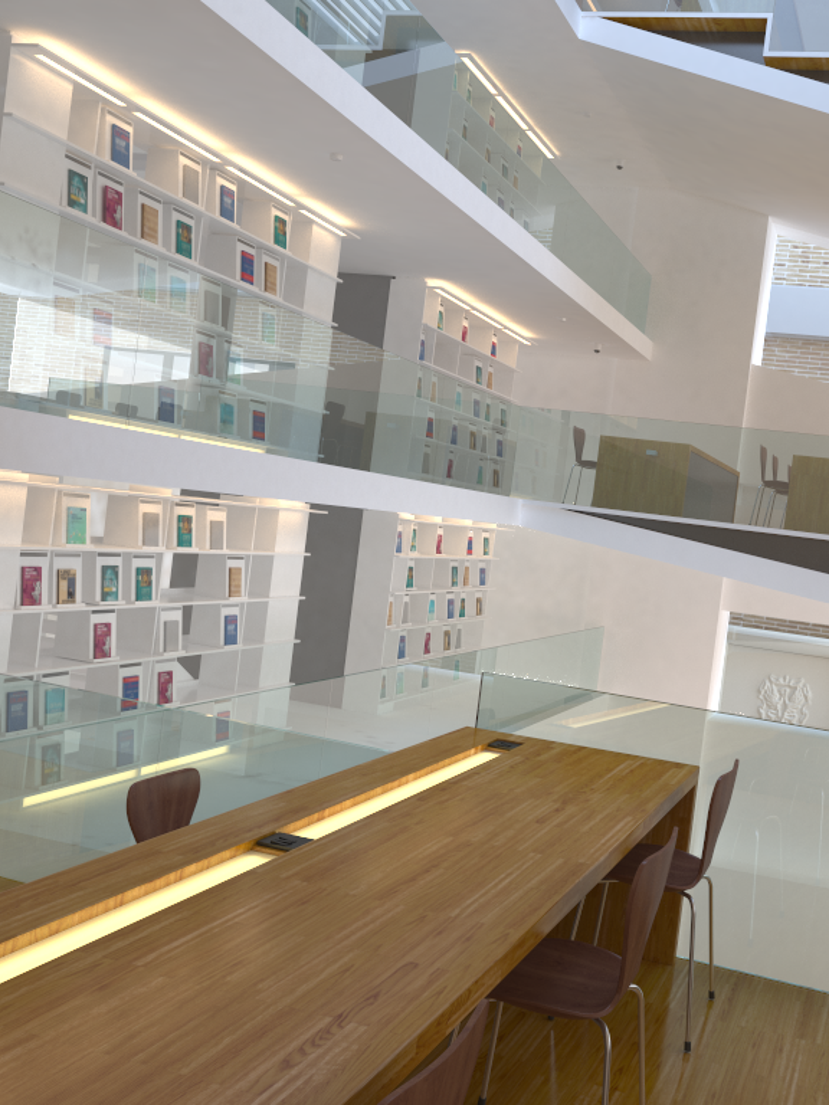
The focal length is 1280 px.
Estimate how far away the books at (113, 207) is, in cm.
692.1
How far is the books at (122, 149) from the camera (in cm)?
691.5
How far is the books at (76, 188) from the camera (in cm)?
662.9
